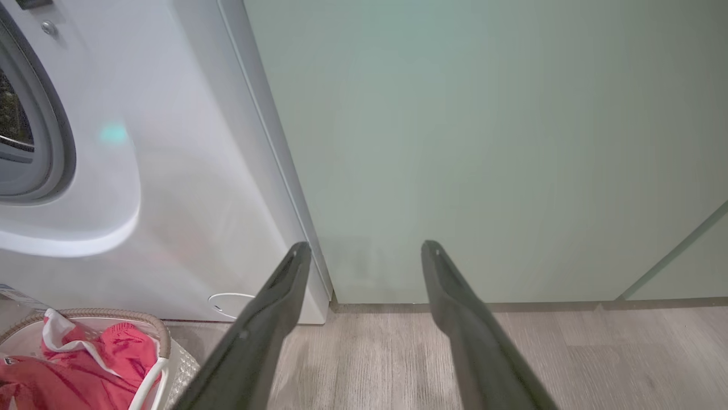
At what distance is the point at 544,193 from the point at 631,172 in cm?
7.8

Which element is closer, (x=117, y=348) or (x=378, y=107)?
(x=378, y=107)

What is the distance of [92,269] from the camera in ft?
1.283

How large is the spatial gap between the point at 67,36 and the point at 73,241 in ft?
0.989

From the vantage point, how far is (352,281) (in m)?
0.405

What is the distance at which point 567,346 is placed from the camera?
468 mm

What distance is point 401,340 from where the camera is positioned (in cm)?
50.2

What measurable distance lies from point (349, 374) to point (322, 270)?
0.663ft

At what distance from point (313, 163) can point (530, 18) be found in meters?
0.191

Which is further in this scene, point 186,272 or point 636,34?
point 186,272

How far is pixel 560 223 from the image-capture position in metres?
0.306

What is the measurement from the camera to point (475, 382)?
0.212ft

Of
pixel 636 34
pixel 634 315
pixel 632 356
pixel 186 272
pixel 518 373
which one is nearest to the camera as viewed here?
pixel 518 373

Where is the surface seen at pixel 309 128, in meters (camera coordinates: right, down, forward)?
(-0.047, -0.085, 0.234)

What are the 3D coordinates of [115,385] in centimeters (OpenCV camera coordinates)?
(-35.6, 22.1, 37.9)

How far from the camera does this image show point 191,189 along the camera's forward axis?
267 mm

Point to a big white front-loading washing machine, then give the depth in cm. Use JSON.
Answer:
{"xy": [170, 170], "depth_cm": 25.2}

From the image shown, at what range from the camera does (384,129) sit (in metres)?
0.232
